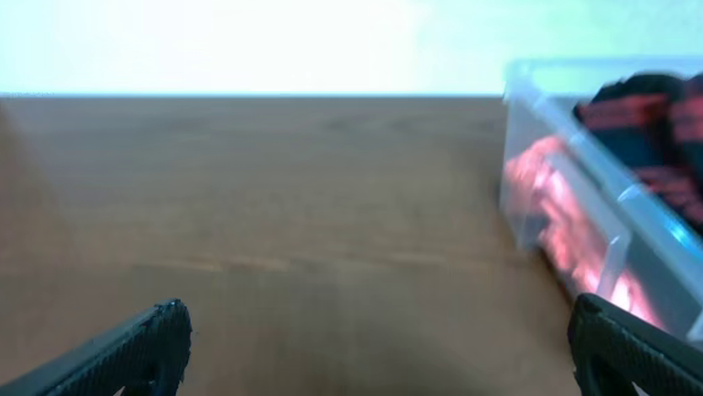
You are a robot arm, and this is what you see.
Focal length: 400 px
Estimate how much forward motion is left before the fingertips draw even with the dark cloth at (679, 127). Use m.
0.148 metres
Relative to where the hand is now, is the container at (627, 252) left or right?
right
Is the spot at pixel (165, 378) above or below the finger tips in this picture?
below
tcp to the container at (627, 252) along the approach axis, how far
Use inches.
3.7 inches
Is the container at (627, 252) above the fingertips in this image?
yes
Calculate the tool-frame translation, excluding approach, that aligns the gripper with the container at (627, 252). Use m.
right by 0.131 metres and down by 0.052 metres
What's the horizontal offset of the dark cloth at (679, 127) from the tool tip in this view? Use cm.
right by 17.8 centimetres
